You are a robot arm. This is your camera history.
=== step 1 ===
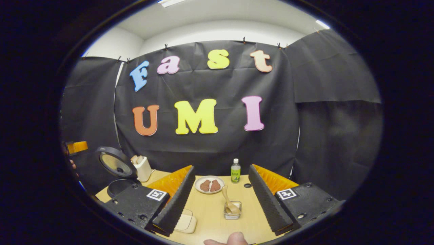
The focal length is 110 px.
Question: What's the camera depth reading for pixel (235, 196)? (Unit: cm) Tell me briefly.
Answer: Maybe 51.6 cm.

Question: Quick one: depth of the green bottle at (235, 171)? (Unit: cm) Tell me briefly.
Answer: 64.8 cm.

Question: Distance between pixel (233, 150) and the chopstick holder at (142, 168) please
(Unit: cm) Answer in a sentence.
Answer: My estimate is 76.7 cm.

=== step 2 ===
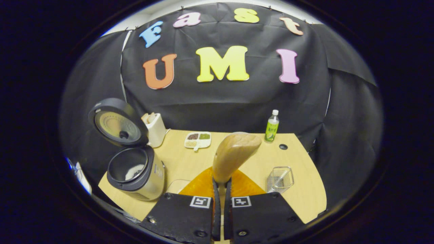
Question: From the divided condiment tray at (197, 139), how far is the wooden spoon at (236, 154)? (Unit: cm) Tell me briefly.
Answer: Somewhere around 60.3 cm.

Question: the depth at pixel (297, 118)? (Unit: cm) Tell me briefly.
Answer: About 73.7 cm.

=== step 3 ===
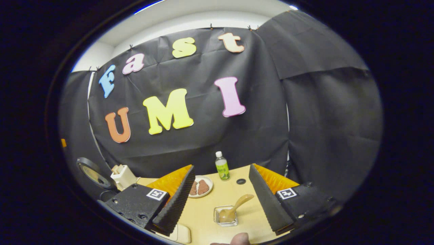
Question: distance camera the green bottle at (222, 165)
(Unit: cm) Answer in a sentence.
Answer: The green bottle at (222, 165) sits about 54.7 cm away.

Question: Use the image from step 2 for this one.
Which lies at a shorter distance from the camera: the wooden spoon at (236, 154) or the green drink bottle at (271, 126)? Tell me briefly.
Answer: Should be the wooden spoon.

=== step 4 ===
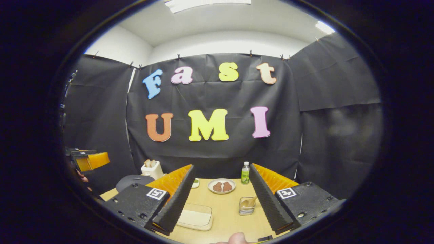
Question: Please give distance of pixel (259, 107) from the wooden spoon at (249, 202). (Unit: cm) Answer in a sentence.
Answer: It's about 88.9 cm.

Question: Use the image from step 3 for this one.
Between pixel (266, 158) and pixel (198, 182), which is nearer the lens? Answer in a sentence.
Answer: Pixel (198, 182) is closest.

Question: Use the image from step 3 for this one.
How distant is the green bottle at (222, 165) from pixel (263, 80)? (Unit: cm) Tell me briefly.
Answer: About 76.5 cm.

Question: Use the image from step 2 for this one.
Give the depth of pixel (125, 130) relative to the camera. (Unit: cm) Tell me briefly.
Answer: 30.5 cm from the camera.

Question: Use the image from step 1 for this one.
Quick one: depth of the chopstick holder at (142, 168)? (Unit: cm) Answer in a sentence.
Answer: Its depth is about 62.1 cm.

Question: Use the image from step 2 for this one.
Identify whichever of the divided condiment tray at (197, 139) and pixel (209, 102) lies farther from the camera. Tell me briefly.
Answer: Pixel (209, 102).

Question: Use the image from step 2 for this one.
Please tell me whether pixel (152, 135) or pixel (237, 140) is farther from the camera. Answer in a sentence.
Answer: The more distant is pixel (152, 135).

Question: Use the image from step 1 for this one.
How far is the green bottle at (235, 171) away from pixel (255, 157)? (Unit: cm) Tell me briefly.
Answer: Looks like 32.5 cm.

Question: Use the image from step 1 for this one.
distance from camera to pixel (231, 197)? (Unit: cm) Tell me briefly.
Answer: 51.6 cm.

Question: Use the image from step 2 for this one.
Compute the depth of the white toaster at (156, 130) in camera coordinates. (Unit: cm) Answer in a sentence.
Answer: I'd say 58.8 cm.

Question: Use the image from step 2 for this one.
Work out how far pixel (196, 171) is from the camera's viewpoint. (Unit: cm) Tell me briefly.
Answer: 45.2 cm.

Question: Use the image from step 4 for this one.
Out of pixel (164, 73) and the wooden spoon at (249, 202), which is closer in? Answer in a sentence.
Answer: The wooden spoon at (249, 202) is in front.

